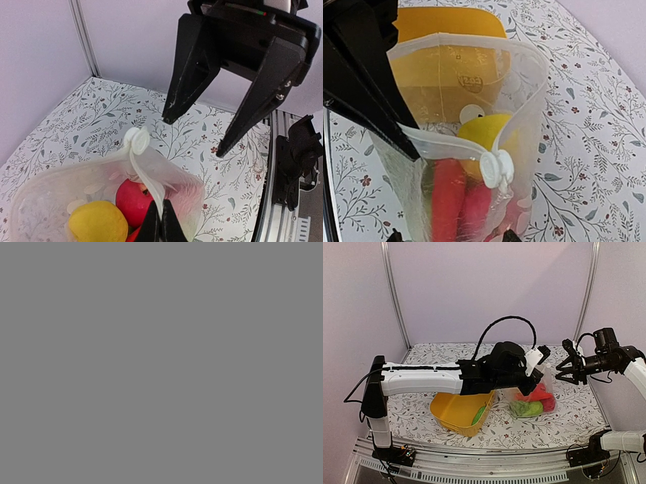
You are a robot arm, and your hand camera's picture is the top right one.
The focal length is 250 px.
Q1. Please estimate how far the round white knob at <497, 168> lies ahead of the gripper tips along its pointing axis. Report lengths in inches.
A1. 0.5 inches.

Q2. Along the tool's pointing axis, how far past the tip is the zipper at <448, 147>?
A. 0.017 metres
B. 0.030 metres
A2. B. 0.030 metres

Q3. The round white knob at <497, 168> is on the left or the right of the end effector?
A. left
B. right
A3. B. right

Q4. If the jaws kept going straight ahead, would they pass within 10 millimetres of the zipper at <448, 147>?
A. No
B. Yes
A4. A. No

